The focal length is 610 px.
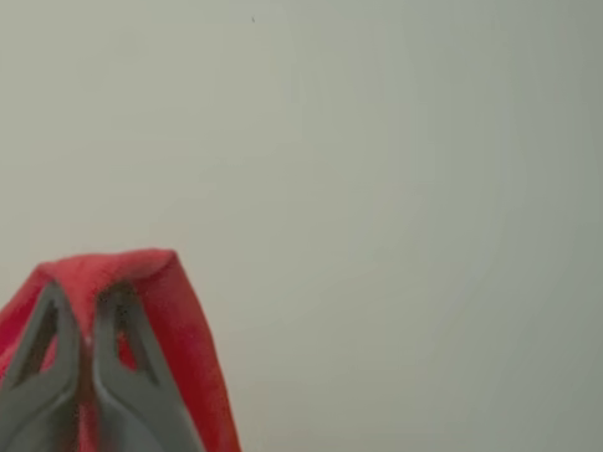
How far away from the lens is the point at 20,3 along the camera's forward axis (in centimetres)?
34.0

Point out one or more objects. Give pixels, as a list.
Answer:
- garment (110, 273)

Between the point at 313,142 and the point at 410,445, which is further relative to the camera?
the point at 410,445

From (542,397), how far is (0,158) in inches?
14.15

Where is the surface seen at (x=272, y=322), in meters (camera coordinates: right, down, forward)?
(-0.018, 0.060, 0.391)

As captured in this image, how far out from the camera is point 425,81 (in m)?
0.38

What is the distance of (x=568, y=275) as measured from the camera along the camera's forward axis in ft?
1.33

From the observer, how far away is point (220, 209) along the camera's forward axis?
375mm

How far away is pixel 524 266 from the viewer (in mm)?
402

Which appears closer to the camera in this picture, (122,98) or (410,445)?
(122,98)

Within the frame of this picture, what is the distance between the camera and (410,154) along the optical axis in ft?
1.26

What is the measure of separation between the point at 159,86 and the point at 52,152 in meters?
0.08

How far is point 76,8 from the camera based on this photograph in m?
0.34

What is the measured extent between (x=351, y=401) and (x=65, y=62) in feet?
0.90

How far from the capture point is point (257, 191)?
1.235 feet

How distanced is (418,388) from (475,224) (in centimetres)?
10.4

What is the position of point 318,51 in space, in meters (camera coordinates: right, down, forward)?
(0.008, -0.099, 0.368)
